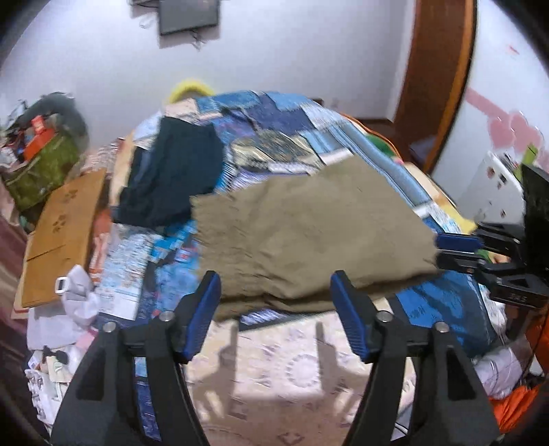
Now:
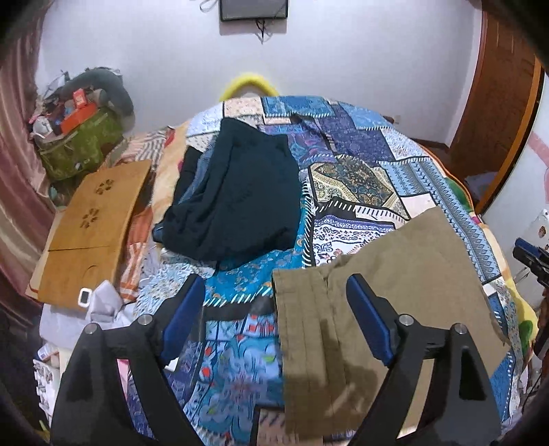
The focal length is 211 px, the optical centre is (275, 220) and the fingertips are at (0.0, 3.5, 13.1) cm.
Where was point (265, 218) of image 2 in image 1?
[195, 185]
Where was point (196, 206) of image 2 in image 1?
[142, 185]
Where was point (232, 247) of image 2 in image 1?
[172, 211]
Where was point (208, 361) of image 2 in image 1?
[157, 302]
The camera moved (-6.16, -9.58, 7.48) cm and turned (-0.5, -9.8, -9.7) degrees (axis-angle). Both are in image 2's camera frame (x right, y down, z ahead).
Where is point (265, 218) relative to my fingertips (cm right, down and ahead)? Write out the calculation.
Same point in image 1: (195, 185)
Lens distortion: too large to triangulate
Estimated depth: about 36.2 cm
Right of the camera: about -1.8 cm
Down from the camera: about -0.5 cm
Offset = (right, down, depth) - fingertips = (-1.8, -0.5, 36.2) - (0.0, 3.5, 13.1) = (-1.8, -4.0, 23.1) cm
If I closed now, would that point be between the fingertips? no
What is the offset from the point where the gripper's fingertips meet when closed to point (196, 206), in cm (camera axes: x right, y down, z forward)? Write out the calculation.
Same point in image 1: (142, 185)
Lens distortion: too large to triangulate
Estimated depth: about 34.8 cm
Right of the camera: about -13.7 cm
Down from the camera: about -2.5 cm
Offset = (right, down, depth) - fingertips = (-13.7, -2.5, 34.8) - (0.0, 3.5, 13.1) = (-13.7, -6.0, 21.7) cm
If I closed now, would that point be between the fingertips? no
